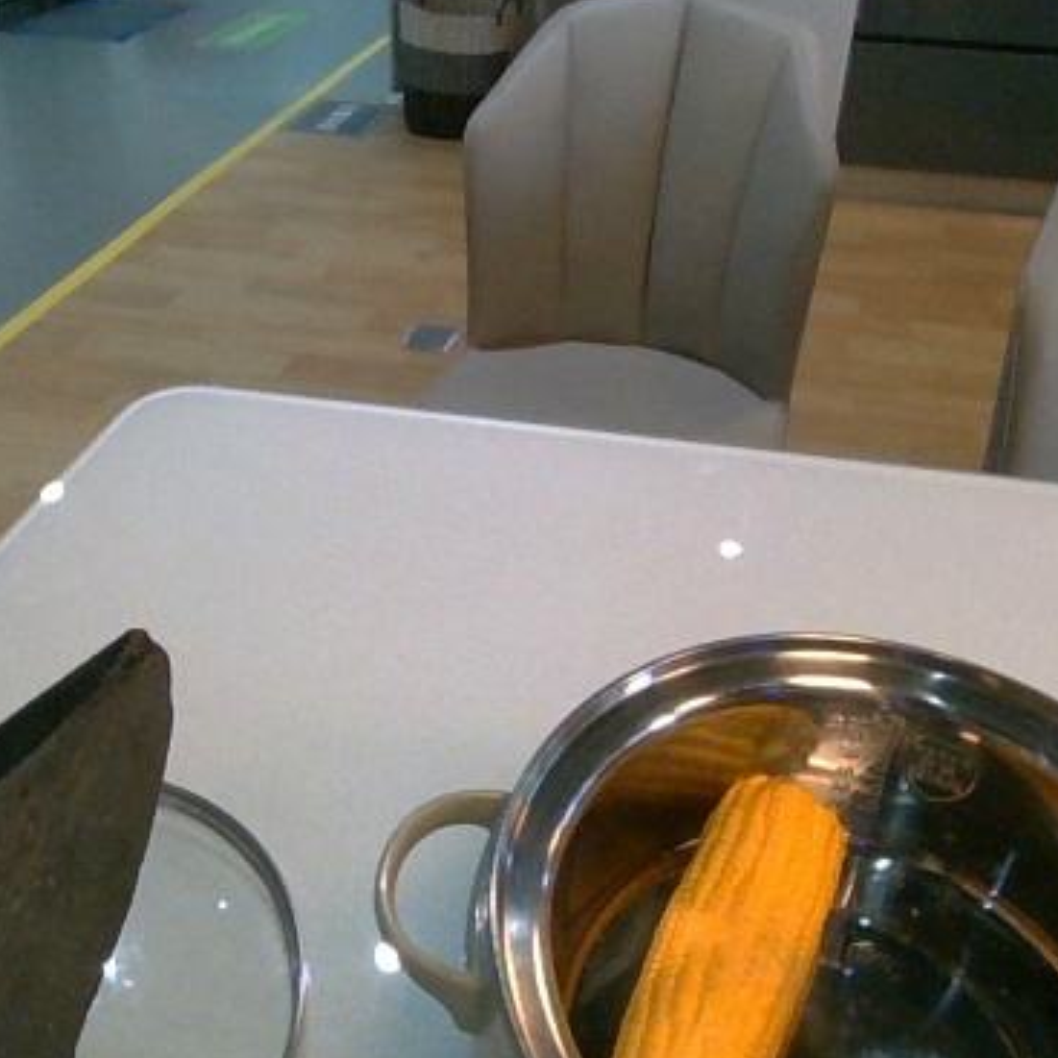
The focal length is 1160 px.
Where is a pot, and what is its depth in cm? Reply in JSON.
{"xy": [883, 713], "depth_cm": 41.6}
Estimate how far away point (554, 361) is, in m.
1.54
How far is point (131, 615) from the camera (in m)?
0.65
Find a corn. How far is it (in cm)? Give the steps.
Position in the image: (733, 944)
Endpoints: (655, 930), (810, 985)
Size in the image = sqrt((810 - 655)^2 + (985 - 930)^2) = 164 px
True size: about 5.2 cm
Distance from the camera = focal length * true size / size in the image = 1160 * 5.2 / 164 = 36.8 cm
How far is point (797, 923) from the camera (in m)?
0.38
